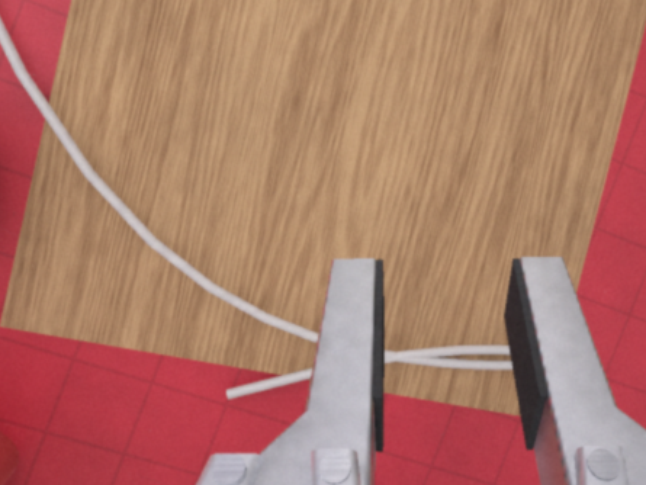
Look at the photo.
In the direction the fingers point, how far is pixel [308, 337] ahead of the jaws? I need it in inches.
Close to 4.4 in.

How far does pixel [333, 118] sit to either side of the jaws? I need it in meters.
Maybe 0.041 m to the left.

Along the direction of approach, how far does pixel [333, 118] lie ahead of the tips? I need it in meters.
That'd be 0.181 m.

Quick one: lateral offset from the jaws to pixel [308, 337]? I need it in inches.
Approximately 2.2 in to the left.

